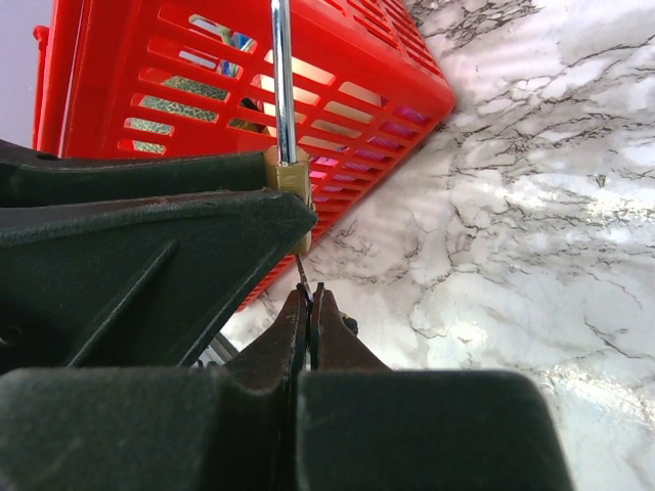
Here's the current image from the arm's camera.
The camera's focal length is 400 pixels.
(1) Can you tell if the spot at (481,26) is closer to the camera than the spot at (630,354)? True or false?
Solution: False
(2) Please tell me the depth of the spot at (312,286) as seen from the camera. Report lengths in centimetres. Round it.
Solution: Looking through the camera, the spot at (312,286) is about 42 centimetres away.
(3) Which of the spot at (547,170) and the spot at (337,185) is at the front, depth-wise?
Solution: From the camera's viewpoint, the closer of the spot at (547,170) and the spot at (337,185) is the spot at (547,170).
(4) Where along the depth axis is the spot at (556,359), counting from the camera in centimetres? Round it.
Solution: The depth at the spot at (556,359) is 23 centimetres.
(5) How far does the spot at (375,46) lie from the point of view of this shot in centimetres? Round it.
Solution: The depth of the spot at (375,46) is 22 centimetres.
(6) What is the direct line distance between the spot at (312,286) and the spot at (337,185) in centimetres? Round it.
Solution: The straight-line distance between the spot at (312,286) and the spot at (337,185) is 14 centimetres.
